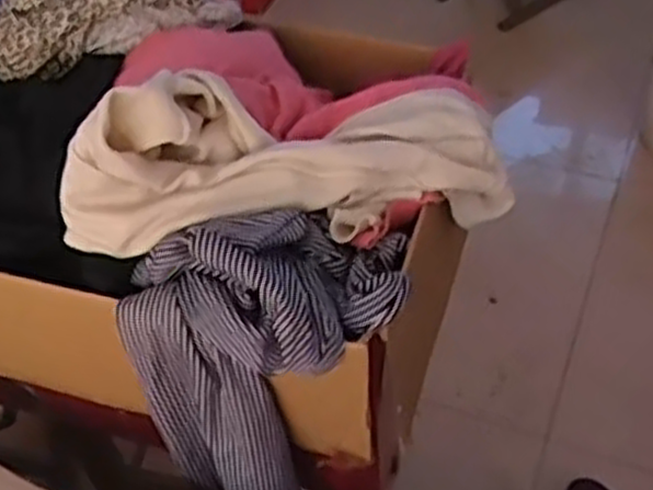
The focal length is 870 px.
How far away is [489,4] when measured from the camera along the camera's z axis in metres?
1.997

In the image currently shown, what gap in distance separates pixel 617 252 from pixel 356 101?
0.955 metres

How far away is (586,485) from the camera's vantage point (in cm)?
114.5

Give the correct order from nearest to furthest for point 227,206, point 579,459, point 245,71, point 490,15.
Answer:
1. point 227,206
2. point 245,71
3. point 579,459
4. point 490,15

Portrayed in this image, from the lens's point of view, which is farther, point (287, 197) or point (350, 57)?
point (350, 57)

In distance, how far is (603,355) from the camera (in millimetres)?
1355

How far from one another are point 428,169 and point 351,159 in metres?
0.059

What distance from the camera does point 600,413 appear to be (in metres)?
1.283

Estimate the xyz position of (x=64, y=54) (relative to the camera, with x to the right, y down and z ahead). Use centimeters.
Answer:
(-22.3, -16.2, 73.0)

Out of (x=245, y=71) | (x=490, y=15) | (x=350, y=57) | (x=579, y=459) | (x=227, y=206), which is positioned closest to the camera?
(x=227, y=206)

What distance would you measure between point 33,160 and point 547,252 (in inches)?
40.12

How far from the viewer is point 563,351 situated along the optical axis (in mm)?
1359

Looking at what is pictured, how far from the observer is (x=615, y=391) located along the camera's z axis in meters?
1.309

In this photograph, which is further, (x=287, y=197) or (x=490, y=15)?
(x=490, y=15)

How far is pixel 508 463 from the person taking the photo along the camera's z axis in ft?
4.121

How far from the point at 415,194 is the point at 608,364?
32.57 inches

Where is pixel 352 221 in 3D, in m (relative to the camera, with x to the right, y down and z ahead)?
(0.018, -0.016, 0.603)

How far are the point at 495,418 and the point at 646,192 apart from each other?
1.775 feet

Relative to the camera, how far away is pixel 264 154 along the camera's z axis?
60.2 cm

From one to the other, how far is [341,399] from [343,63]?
0.311 m

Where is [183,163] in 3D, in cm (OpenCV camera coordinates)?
(-10.0, -5.7, 60.6)

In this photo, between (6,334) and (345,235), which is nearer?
(345,235)

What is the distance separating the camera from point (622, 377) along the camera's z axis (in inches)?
52.25
